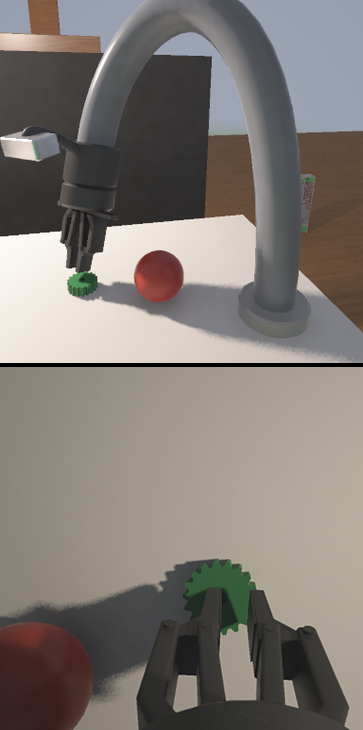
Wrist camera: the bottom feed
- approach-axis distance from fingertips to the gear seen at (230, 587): 0.015 m
